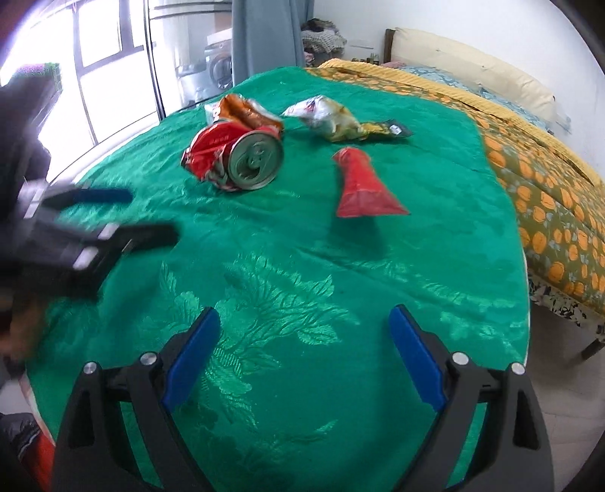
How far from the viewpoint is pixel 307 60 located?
63.35 inches

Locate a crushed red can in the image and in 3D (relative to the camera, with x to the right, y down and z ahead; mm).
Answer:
(236,159), at (-53, -74, 173)

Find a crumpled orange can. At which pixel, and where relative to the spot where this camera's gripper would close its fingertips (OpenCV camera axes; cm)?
[246,110], offset (-6.9, -20.6, 11.0)

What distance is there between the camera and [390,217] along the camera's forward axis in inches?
6.88

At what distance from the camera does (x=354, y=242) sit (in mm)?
156

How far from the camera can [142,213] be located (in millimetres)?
184

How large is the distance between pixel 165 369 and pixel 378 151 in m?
0.295

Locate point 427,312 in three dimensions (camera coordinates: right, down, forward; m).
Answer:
(0.073, 0.036, 0.118)

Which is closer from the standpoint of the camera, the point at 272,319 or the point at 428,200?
the point at 272,319

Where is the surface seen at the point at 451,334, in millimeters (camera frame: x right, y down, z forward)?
(85, 48, 106)

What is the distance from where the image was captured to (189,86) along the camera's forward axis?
6.991 ft

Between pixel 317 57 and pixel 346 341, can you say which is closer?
pixel 346 341

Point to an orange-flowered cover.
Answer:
[548, 182]

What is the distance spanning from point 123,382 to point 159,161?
0.301 meters

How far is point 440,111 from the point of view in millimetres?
435

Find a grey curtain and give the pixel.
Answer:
[261,38]

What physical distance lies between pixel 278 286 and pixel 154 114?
334.6cm

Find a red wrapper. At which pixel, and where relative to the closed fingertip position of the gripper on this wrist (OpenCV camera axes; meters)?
(363, 186), offset (0.039, -0.079, 0.015)

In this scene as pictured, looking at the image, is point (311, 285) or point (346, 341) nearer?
point (346, 341)

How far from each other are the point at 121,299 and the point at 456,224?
0.269m

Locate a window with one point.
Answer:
(102, 45)

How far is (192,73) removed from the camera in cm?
197.5

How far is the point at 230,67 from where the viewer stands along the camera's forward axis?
180.6 centimetres
